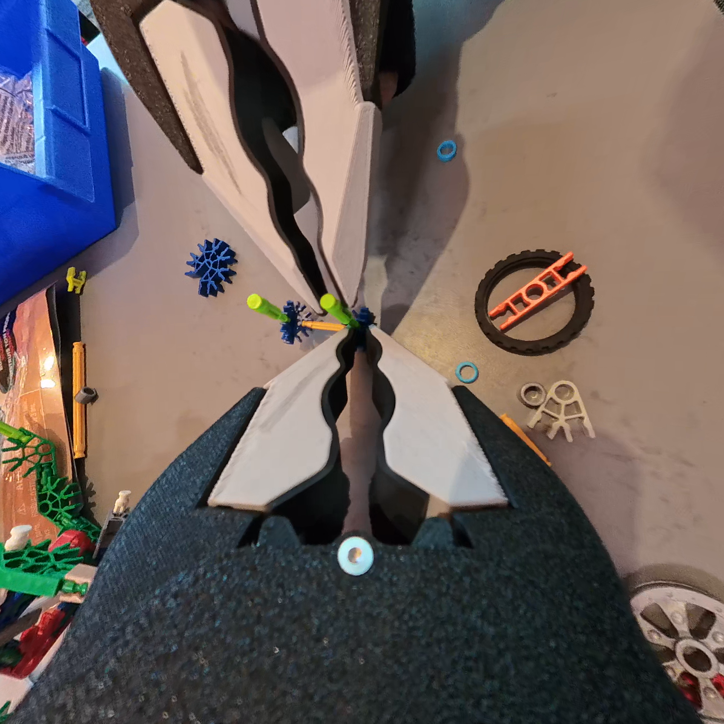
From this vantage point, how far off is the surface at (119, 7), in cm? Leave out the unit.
9.1

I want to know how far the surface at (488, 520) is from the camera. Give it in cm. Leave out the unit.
6.0

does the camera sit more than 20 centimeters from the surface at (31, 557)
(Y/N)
N

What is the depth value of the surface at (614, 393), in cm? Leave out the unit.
12.0

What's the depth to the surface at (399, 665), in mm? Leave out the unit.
40

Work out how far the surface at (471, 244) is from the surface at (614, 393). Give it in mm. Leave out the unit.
88

